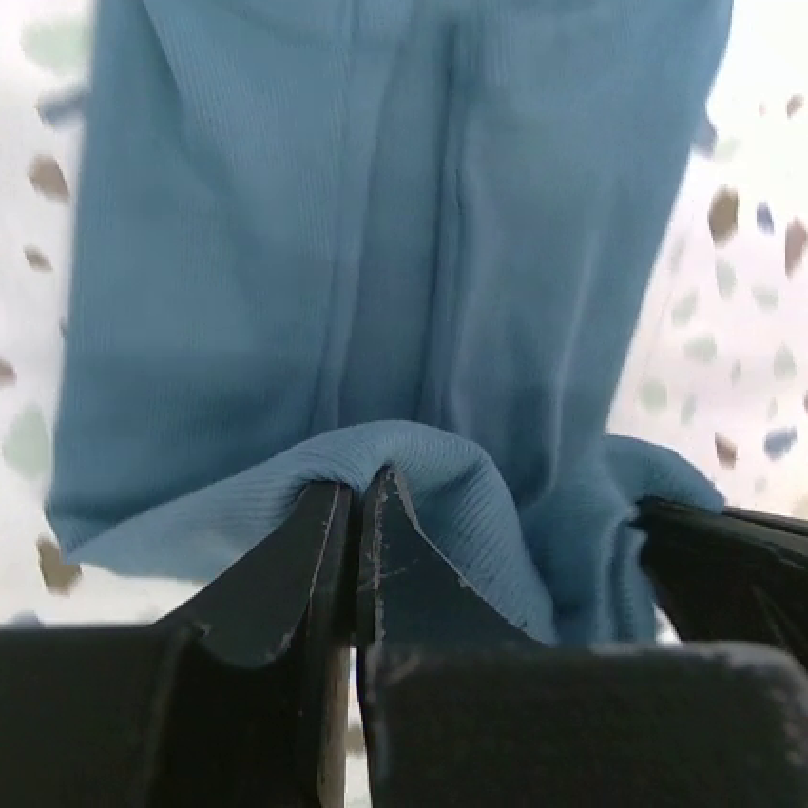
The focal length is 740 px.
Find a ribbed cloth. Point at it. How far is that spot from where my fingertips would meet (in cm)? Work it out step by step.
Where the fingertips would meet: pixel (360, 480), depth ≈ 14.8 cm
Ribbed cloth: pixel (392, 124), depth ≈ 21.3 cm
Ahead = object depth - fingertip depth = 21.3 - 14.8 = 6.5 cm
Right of the fingertips ≈ 0.6 cm
Down from the fingertips ≈ -9.2 cm
Straight-line distance = √(ahead² + right² + down²) = √(6.5² + 0.6² + (-9.2)²) = 11.3 cm
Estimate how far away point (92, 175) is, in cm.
19.3
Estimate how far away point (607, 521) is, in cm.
18.0
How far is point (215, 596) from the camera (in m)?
0.08
